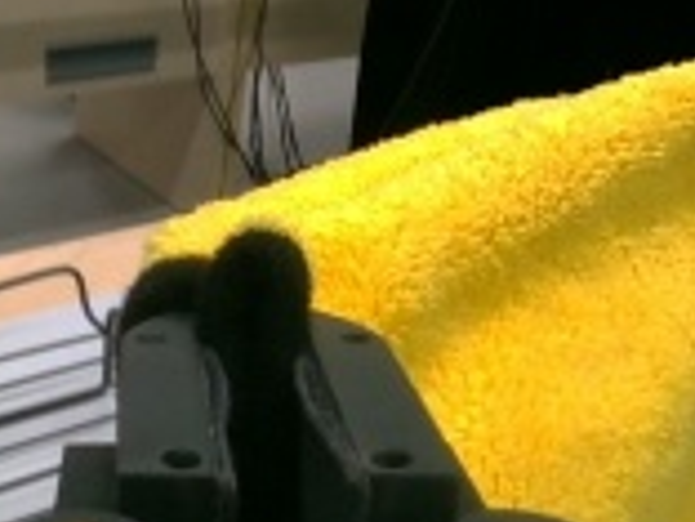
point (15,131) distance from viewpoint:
2.2 m
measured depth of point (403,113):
1.6 m
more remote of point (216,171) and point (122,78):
point (216,171)
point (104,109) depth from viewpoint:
2.2 m
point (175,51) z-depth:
1.7 m
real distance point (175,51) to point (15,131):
0.7 m
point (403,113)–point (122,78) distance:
0.5 m
